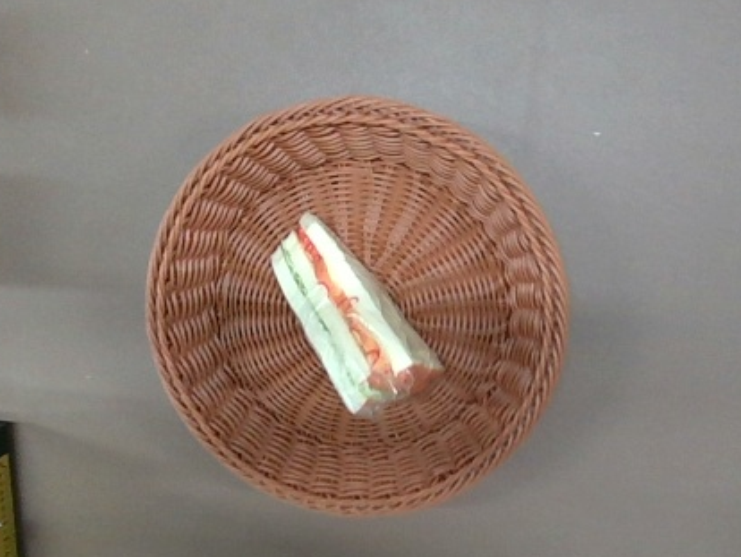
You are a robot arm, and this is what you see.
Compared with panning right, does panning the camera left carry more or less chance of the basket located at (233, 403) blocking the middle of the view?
More.
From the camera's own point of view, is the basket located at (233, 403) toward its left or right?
Left.
